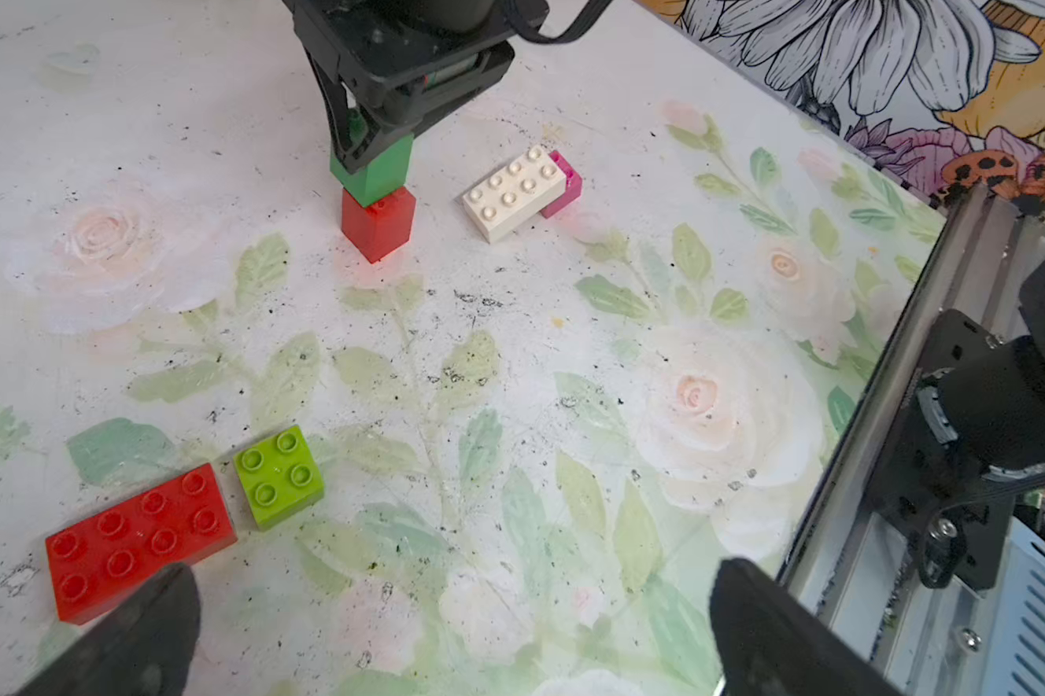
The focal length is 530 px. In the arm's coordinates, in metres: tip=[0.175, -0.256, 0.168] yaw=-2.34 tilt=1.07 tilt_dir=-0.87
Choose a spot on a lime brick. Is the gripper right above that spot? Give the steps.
Lime brick: at (279, 465)
Spot straight below the gripper: (394, 641)
Offset right in the image ≈ -0.056 m
Offset up in the image ≈ 0.062 m
Image right, in the arm's axes = (cos(yaw), sin(yaw)) = (cos(-2.34), sin(-2.34)) = (-0.696, -0.718)
Image up, in the arm's axes = (-sin(yaw), cos(yaw)) = (0.718, -0.696)
Move = offset right · image right + offset up · image up = -0.056 · (-0.696, -0.718) + 0.062 · (0.718, -0.696) = (0.083, -0.003) m
Target = tip + move = (0.175, -0.256) + (0.083, -0.003) = (0.258, -0.259) m
Length of the move = √(0.083² + (-0.003)²) = 0.083 m
Lined up (within 0.02 m)? 0.083 ≥ 0.02, so no
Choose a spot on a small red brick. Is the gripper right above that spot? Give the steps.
Small red brick: at (377, 227)
Spot straight below the gripper: (394, 641)
Offset right in the image ≈ -0.024 m
Offset up in the image ≈ 0.190 m
Image right, in the arm's axes = (cos(yaw), sin(yaw)) = (cos(-2.34), sin(-2.34)) = (-0.696, -0.718)
Image up, in the arm's axes = (-sin(yaw), cos(yaw)) = (0.718, -0.696)
Move = offset right · image right + offset up · image up = -0.024 · (-0.696, -0.718) + 0.190 · (0.718, -0.696) = (0.153, -0.115) m
Target = tip + move = (0.175, -0.256) + (0.153, -0.115) = (0.328, -0.371) m
Length of the move = √(0.153² + (-0.115)²) = 0.191 m
Lined up (within 0.02 m)? 0.191 ≥ 0.02, so no
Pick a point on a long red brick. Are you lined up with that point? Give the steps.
Long red brick: at (138, 542)
Spot straight below the gripper: (394, 641)
Offset right in the image ≈ -0.106 m
Offset up in the image ≈ 0.031 m
Image right, in the arm's axes = (cos(yaw), sin(yaw)) = (cos(-2.34), sin(-2.34)) = (-0.696, -0.718)
Image up, in the arm's axes = (-sin(yaw), cos(yaw)) = (0.718, -0.696)
Move = offset right · image right + offset up · image up = -0.106 · (-0.696, -0.718) + 0.031 · (0.718, -0.696) = (0.096, 0.055) m
Target = tip + move = (0.175, -0.256) + (0.096, 0.055) = (0.271, -0.201) m
Length of the move = √(0.096² + 0.055²) = 0.111 m
Lined up (within 0.02 m)? 0.111 ≥ 0.02, so no
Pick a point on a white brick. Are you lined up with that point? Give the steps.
White brick: at (511, 192)
Spot straight below the gripper: (394, 641)
Offset right in the image ≈ 0.060 m
Offset up in the image ≈ 0.237 m
Image right, in the arm's axes = (cos(yaw), sin(yaw)) = (cos(-2.34), sin(-2.34)) = (-0.696, -0.718)
Image up, in the arm's axes = (-sin(yaw), cos(yaw)) = (0.718, -0.696)
Move = offset right · image right + offset up · image up = 0.060 · (-0.696, -0.718) + 0.237 · (0.718, -0.696) = (0.128, -0.208) m
Target = tip + move = (0.175, -0.256) + (0.128, -0.208) = (0.303, -0.464) m
Length of the move = √(0.128² + (-0.208)²) = 0.244 m
Lined up (within 0.02 m)? 0.244 ≥ 0.02, so no
